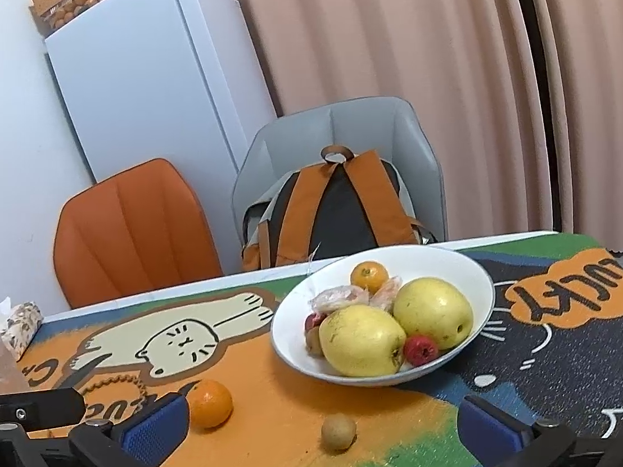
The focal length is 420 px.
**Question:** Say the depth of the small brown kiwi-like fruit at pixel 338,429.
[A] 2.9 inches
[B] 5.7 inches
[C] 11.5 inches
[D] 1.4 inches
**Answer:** [C]

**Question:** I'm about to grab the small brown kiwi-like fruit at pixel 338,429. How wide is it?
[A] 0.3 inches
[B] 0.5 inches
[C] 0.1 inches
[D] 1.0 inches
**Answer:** [D]

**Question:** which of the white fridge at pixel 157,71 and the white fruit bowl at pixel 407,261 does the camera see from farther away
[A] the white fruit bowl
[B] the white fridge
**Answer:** [B]

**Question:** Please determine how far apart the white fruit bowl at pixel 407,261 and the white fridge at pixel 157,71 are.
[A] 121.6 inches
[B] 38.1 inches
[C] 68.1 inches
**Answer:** [B]

